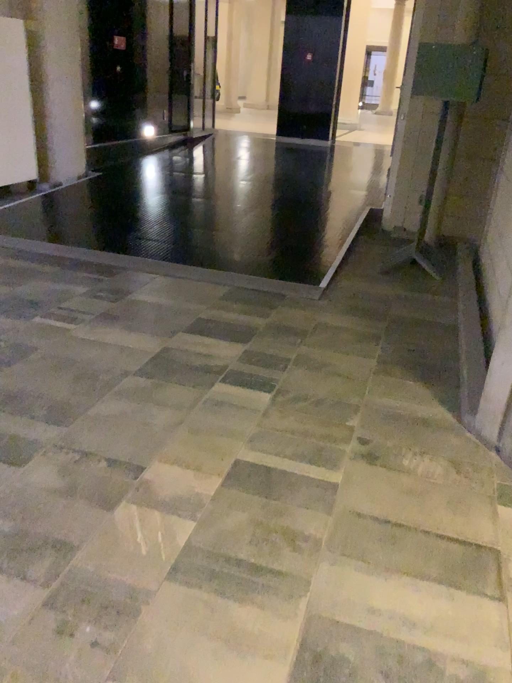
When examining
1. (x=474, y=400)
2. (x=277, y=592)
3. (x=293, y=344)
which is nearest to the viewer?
(x=277, y=592)

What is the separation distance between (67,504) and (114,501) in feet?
0.56

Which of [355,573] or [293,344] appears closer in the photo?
[355,573]

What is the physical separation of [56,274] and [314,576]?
11.1 feet

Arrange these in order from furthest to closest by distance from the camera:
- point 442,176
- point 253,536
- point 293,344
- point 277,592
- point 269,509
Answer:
point 442,176
point 293,344
point 269,509
point 253,536
point 277,592

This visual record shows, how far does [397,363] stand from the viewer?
3.36 meters

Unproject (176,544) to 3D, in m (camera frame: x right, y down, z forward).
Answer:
(-0.27, 0.72, 1.95)

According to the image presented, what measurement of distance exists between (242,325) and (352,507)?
178 centimetres

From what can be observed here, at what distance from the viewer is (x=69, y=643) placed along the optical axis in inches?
62.5

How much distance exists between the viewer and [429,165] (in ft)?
15.6

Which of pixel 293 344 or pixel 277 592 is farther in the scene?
pixel 293 344

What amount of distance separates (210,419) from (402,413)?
3.15 feet

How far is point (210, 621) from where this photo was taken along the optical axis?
1682mm

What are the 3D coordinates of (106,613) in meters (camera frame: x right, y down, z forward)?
(-0.44, 0.83, 1.68)

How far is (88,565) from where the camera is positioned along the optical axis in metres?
1.84

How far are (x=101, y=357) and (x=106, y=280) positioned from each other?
136cm

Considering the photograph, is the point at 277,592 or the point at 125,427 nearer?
the point at 277,592

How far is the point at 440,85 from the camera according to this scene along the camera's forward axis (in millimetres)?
4500

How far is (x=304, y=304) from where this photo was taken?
13.6 ft

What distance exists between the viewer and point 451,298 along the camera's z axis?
4.34 m

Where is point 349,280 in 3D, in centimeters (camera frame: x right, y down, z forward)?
(78, -45, 471)

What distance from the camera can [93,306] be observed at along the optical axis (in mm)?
3885

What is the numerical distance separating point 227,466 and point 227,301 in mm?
1927
